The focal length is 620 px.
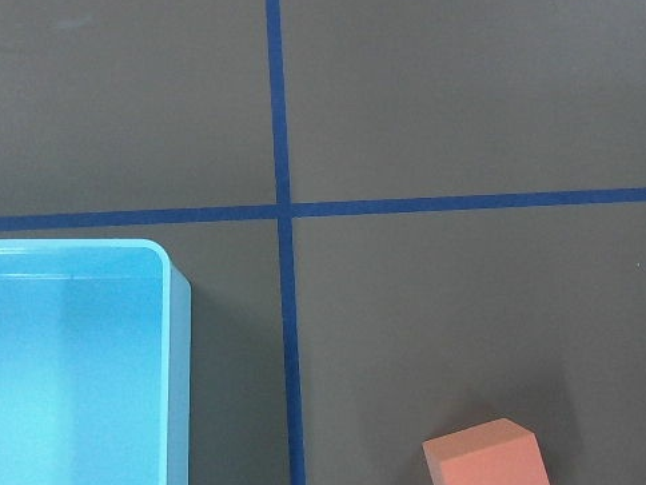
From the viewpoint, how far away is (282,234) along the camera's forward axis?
0.435 m

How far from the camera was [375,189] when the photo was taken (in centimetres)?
43.9

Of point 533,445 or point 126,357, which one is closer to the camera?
point 533,445

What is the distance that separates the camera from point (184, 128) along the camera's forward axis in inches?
17.50

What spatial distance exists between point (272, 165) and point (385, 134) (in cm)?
8.3

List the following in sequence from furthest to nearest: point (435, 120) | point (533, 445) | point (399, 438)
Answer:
point (435, 120) > point (399, 438) > point (533, 445)

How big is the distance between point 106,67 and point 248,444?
0.280 meters

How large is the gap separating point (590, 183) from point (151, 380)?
0.337 meters

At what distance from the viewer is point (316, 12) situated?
45.6 cm

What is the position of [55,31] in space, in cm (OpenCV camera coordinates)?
(-18.9, -14.9, 45.3)

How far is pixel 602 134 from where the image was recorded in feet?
1.462

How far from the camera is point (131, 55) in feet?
1.480

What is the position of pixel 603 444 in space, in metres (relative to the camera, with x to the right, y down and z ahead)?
(0.195, 0.140, 0.416)

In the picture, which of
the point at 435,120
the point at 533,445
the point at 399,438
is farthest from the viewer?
the point at 435,120

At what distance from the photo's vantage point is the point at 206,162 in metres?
0.441

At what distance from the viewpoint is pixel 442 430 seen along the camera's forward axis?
0.417 metres

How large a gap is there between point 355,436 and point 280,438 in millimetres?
51

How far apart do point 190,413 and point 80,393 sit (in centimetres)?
7.3

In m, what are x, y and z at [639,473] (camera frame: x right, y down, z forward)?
(0.220, 0.161, 0.414)

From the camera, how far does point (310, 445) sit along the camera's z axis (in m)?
0.416

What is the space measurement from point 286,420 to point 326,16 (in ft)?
0.944

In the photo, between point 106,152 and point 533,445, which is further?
point 106,152

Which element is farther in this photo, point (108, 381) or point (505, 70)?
point (505, 70)
